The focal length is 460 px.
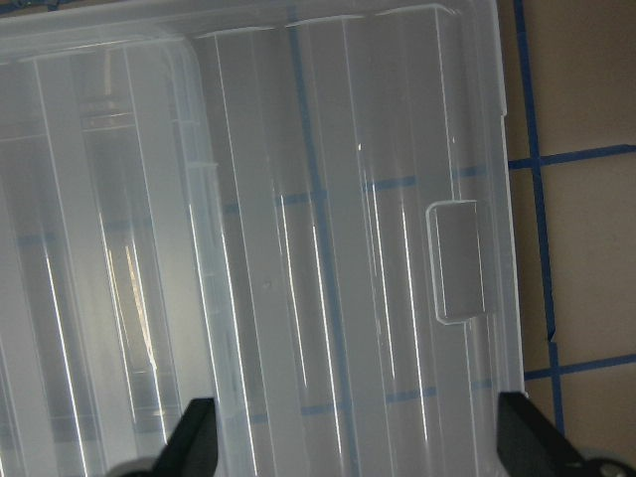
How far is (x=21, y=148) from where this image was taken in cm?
46.2

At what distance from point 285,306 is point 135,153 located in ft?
0.733

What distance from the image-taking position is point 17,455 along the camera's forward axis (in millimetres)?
502

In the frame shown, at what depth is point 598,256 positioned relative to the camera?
0.513 m

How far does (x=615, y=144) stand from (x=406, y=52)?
0.815 ft

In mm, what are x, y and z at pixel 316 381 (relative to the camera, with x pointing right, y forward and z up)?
(-4, 520, -160)

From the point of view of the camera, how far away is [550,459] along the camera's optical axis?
11.2cm

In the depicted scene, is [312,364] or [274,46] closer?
[274,46]

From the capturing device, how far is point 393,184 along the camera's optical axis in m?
0.498

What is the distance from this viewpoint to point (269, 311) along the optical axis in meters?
0.509

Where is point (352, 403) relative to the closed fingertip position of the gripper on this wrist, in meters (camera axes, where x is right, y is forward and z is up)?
(0.025, 0.364, -0.130)

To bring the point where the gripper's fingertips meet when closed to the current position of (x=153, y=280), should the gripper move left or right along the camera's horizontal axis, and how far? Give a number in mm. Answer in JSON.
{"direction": "left", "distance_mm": 187}

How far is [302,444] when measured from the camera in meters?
0.527

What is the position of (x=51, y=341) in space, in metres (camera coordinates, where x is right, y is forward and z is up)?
(-0.286, 0.491, -0.110)

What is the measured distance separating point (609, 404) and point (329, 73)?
493 mm

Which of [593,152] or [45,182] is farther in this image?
[593,152]

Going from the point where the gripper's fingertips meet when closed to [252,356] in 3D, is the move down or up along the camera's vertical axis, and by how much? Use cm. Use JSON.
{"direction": "down", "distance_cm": 7.3}

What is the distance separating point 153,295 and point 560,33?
51.1 centimetres

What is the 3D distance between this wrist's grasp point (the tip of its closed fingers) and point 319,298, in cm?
35.0

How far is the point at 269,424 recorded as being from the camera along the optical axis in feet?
1.715

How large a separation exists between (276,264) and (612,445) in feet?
1.468

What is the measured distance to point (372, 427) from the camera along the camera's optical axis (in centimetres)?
52.8

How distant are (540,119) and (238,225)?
1.126 ft

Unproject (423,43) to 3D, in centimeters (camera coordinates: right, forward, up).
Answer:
(10.8, 48.3, 20.4)
